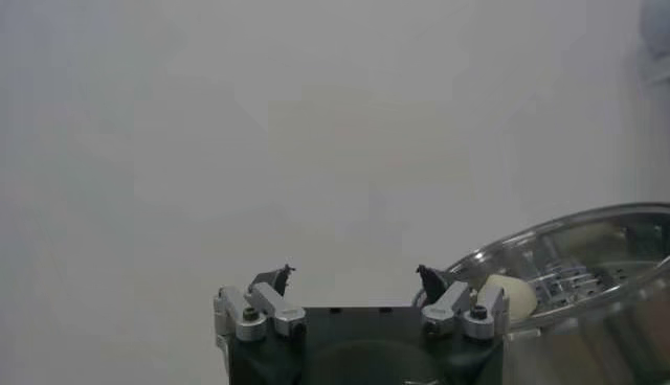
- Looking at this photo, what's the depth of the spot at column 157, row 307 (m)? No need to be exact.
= 0.61
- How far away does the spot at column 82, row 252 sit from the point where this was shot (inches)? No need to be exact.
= 24
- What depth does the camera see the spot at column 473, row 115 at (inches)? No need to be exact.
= 29
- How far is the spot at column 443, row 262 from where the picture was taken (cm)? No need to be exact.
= 69
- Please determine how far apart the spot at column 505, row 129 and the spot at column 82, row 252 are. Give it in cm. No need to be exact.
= 87
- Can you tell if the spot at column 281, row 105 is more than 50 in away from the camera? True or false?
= False.
